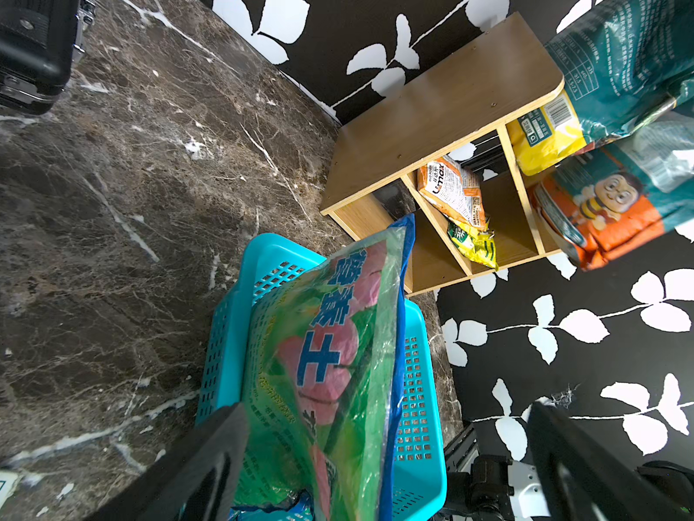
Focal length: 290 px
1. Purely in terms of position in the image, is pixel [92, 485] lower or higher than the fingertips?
lower
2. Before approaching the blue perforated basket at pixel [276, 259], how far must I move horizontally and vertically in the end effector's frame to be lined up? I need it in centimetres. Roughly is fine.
11 centimetres to the left, then 4 centimetres down
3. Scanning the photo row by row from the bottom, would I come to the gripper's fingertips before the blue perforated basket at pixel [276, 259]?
yes
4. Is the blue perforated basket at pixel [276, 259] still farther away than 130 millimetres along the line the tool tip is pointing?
yes
